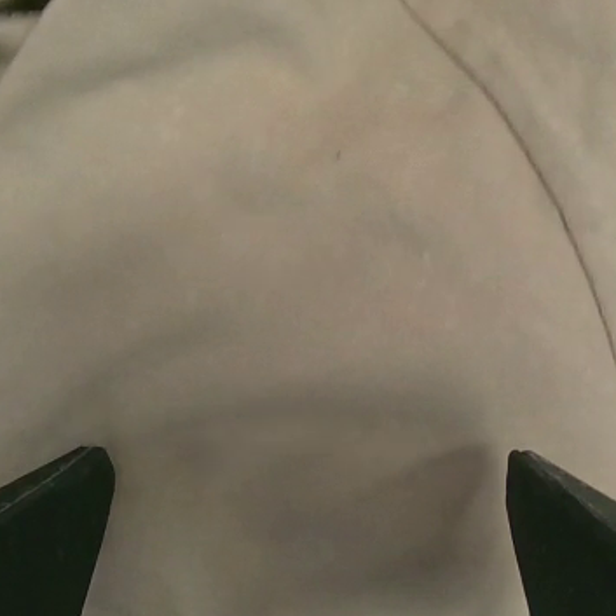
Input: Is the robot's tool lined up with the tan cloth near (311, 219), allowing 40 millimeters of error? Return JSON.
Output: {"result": true}
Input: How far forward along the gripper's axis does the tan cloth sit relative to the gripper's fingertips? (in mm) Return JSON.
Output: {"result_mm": 48}
